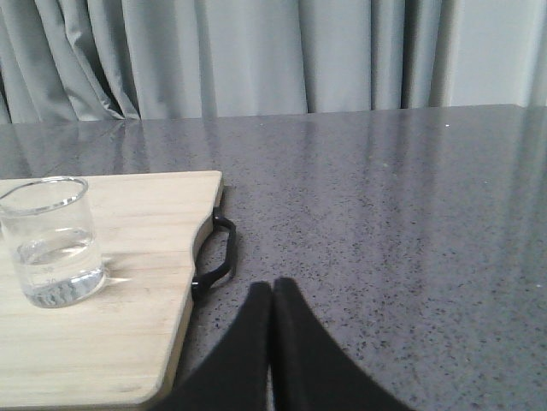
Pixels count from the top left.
[request] Someone told to hand over the right one of the wide cup and the black handle, as seen in this photo, gives the wide cup. Was that wrong?
[A] no
[B] yes
[reply] [B] yes
[request] To bring the black handle horizontally closer to the wide cup, is moving it leftward in the image the wrong way?
[A] no
[B] yes
[reply] [A] no
